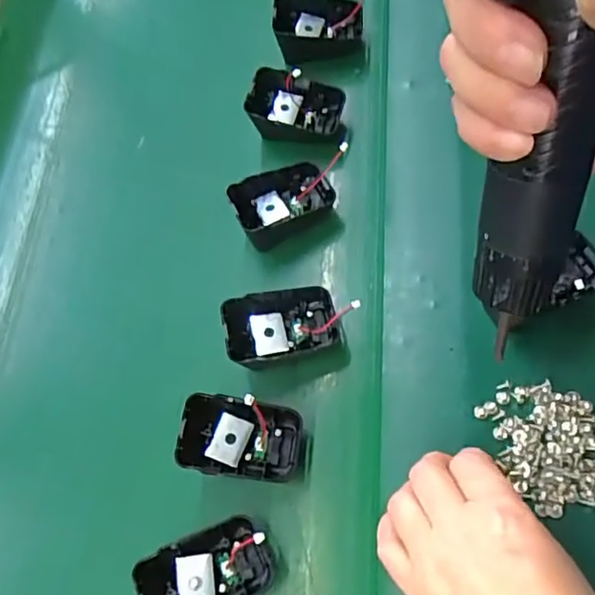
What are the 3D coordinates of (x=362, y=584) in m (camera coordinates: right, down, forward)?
(0.036, 0.160, 0.323)

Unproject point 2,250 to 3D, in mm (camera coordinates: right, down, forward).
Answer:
(-240, -38, 471)

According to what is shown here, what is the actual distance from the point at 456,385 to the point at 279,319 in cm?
11.6

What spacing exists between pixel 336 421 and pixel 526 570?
14.2 centimetres

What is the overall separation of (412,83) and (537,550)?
0.323 metres

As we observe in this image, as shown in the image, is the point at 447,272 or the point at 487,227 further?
the point at 447,272

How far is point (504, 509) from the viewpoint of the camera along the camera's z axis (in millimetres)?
254

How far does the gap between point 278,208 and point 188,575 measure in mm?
234

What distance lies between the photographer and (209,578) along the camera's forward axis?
32.1 centimetres

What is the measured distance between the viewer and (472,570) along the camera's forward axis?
0.816 feet

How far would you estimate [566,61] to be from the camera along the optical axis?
0.169m

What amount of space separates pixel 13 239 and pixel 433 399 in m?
0.352

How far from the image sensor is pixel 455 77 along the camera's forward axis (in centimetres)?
19.0

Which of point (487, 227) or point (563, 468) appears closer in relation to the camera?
point (487, 227)

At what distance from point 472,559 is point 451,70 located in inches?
7.78

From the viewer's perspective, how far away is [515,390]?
0.331 m

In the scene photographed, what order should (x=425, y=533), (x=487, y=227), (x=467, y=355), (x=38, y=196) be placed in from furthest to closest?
1. (x=38, y=196)
2. (x=467, y=355)
3. (x=425, y=533)
4. (x=487, y=227)

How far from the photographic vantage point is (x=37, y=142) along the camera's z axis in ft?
1.630

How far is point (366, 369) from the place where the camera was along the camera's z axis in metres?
0.365

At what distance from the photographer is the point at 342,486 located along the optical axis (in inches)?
13.52

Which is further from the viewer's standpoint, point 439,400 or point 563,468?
point 439,400

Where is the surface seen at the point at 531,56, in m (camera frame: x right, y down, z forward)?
(0.066, -0.068, 0.163)

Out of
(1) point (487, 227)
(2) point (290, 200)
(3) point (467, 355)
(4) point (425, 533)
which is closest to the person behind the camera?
(1) point (487, 227)
